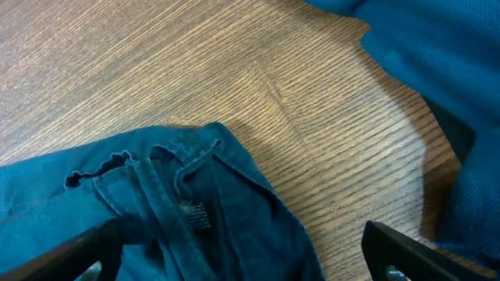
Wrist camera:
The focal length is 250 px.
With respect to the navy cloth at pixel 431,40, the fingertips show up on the left side of the frame.
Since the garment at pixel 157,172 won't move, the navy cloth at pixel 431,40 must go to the left in the image to meet it.
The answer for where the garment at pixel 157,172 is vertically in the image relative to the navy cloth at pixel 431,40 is down.
